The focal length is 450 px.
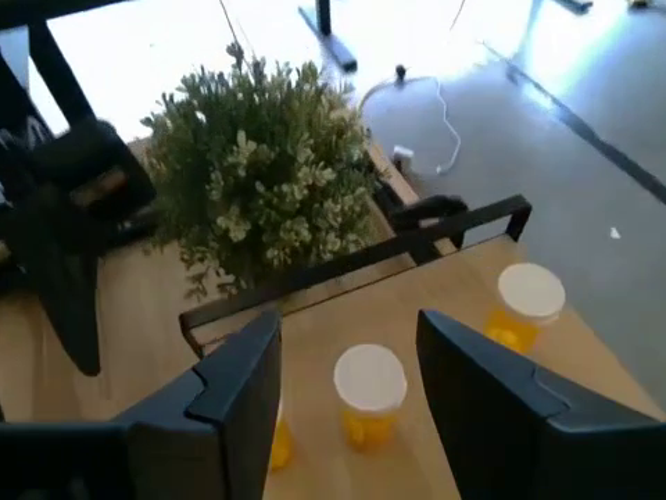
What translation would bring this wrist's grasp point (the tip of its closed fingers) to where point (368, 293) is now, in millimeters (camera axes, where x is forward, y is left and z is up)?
(151, -14, -7)

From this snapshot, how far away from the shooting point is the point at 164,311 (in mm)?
432

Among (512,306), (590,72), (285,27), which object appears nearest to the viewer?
(512,306)

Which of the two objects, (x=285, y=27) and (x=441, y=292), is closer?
(x=441, y=292)

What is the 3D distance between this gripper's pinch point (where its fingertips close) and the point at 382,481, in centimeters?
12.5

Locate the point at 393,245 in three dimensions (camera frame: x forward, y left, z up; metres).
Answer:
(0.241, -0.032, 0.003)

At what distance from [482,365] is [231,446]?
0.138ft

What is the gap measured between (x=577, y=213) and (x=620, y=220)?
137 millimetres

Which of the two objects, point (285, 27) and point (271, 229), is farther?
point (285, 27)

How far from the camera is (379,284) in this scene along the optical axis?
10.38 inches

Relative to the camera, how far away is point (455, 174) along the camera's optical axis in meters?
1.747

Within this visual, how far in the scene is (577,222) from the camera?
1.575 meters

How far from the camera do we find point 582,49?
2.240m

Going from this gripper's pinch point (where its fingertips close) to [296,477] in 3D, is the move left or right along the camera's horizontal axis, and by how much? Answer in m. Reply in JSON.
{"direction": "left", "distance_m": 0.023}

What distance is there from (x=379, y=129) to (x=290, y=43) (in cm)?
79.4

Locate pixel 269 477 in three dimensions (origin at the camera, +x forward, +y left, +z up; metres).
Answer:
(0.203, 0.029, -0.104)

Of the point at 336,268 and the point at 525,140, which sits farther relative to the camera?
the point at 525,140

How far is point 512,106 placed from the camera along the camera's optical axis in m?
1.993

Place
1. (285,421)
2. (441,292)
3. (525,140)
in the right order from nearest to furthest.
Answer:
1. (285,421)
2. (441,292)
3. (525,140)

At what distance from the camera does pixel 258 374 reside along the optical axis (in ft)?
0.252

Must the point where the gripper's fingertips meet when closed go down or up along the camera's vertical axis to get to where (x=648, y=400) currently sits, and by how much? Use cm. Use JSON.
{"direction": "down", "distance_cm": 5.2}

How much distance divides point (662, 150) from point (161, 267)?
199.5cm

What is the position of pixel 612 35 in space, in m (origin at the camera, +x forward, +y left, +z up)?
(2.293, -1.398, 1.075)

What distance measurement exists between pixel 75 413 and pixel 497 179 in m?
1.640

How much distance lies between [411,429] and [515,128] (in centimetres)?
192.8

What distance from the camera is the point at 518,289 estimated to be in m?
0.187

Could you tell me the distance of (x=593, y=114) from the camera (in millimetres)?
1927
